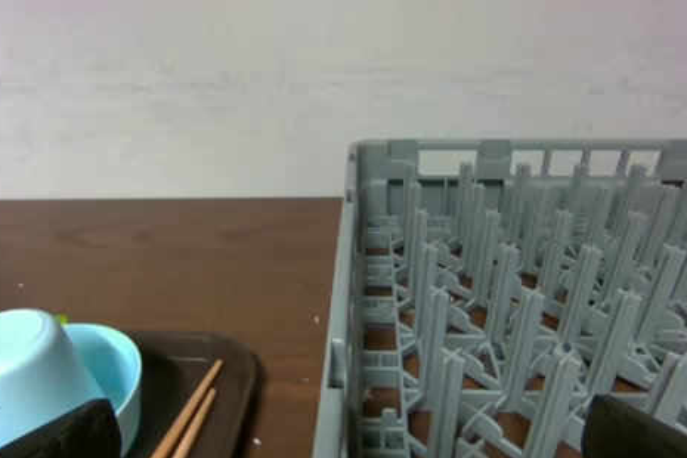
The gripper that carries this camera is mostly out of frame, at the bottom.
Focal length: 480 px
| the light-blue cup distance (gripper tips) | 208 millimeters |
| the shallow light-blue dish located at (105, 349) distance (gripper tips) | 261 millimeters |
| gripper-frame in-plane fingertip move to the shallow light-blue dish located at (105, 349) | 152 millimeters left, 106 millimeters down |
